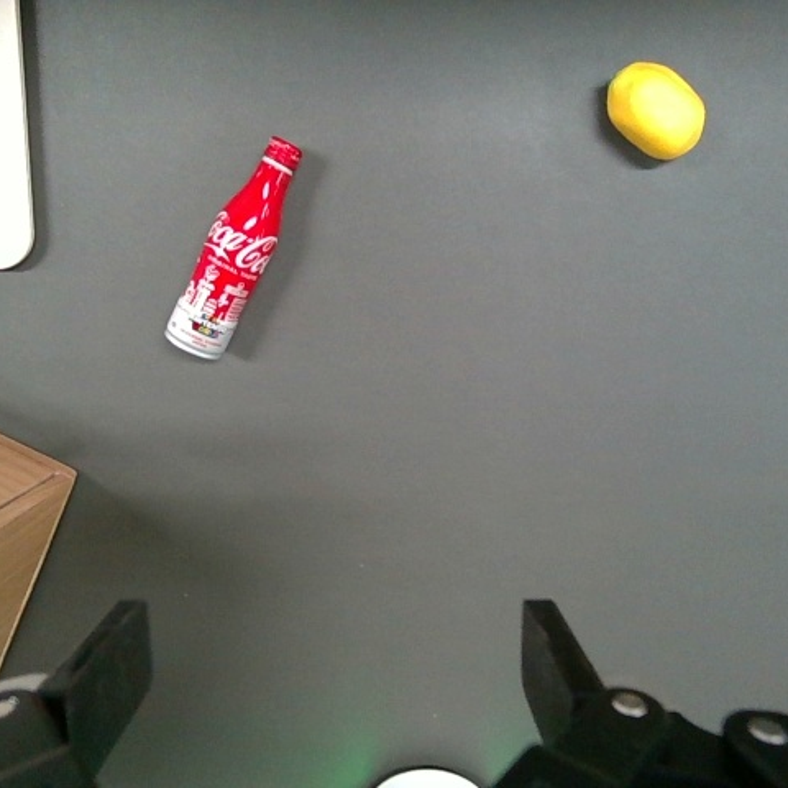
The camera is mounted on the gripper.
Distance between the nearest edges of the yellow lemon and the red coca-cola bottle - 24cm
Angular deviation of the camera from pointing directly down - 13 deg
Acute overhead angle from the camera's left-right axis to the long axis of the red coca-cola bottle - 61 deg
